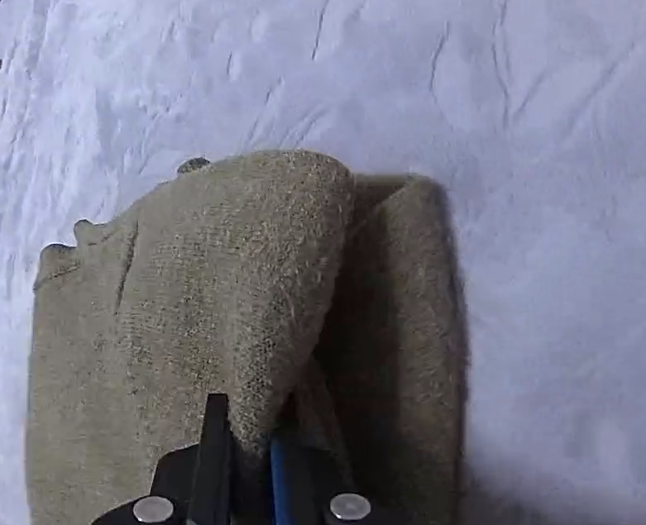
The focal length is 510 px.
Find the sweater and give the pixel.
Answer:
(224, 280)

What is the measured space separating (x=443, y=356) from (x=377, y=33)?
11.0 centimetres

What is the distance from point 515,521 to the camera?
11.1 centimetres

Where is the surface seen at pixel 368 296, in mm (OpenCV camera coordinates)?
(13, 9, 141)

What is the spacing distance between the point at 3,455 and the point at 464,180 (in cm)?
54.1

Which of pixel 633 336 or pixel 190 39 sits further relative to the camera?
pixel 190 39

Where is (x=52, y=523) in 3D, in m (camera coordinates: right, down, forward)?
(-0.120, 0.122, 0.188)

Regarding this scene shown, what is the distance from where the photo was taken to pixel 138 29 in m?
0.309

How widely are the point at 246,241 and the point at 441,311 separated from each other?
0.055 metres

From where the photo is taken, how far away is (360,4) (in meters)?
0.171

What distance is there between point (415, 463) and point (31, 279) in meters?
0.414

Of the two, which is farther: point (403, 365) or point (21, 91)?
point (21, 91)

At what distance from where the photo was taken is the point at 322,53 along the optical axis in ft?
0.603

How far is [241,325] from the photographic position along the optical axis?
0.408ft

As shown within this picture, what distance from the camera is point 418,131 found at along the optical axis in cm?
15.2

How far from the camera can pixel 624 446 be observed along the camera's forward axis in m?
0.096

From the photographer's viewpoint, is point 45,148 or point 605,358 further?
point 45,148

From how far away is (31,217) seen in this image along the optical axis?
449mm
